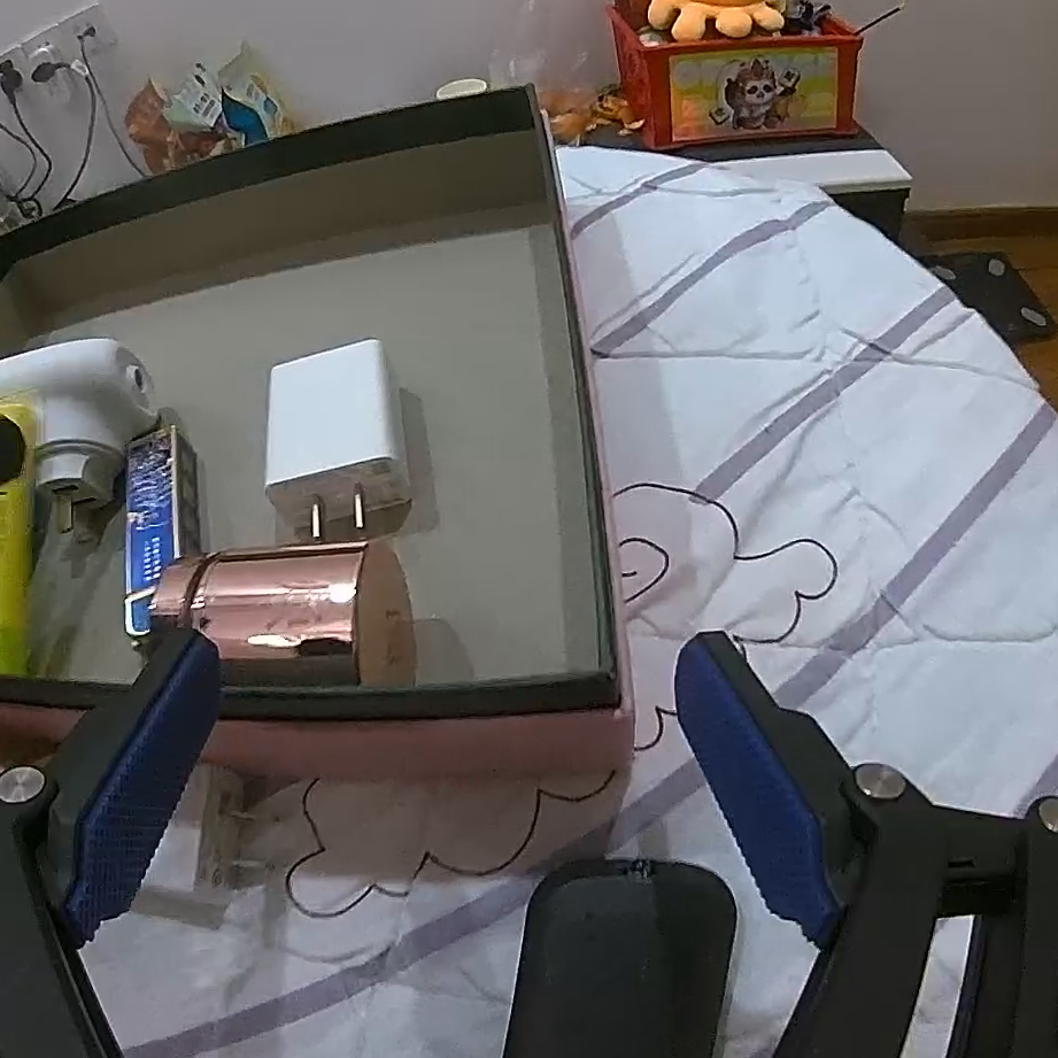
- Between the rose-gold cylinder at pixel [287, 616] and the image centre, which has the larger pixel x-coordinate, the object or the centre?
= the centre
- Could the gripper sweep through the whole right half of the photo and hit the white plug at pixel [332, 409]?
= no
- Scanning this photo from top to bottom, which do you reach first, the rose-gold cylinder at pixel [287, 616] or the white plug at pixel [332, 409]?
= the white plug
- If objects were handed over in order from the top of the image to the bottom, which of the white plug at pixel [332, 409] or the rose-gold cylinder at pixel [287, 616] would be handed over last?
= the rose-gold cylinder
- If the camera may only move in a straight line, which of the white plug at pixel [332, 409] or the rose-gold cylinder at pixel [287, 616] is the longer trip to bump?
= the white plug
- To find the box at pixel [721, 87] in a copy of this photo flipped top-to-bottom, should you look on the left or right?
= right
